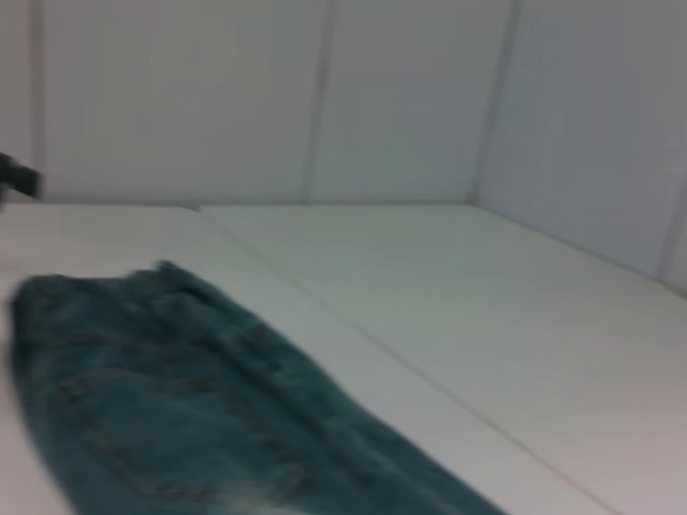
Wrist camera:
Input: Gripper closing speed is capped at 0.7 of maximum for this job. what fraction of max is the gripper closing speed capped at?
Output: 0.7 of maximum
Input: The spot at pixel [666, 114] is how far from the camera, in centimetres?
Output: roughly 102.5 cm
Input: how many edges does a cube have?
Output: 12 edges
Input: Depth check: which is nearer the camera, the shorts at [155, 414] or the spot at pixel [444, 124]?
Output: the shorts at [155, 414]
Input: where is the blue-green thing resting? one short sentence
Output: It's lying on the white table surface.
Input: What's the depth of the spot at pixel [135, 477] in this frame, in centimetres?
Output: roughly 39.4 cm
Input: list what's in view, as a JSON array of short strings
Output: ["blue-green denim garment", "white table surface", "pale wall panels", "dark object at left edge"]
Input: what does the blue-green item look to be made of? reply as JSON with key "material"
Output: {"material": "denim fabric"}
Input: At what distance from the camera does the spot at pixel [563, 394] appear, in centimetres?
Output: roughly 61.5 cm
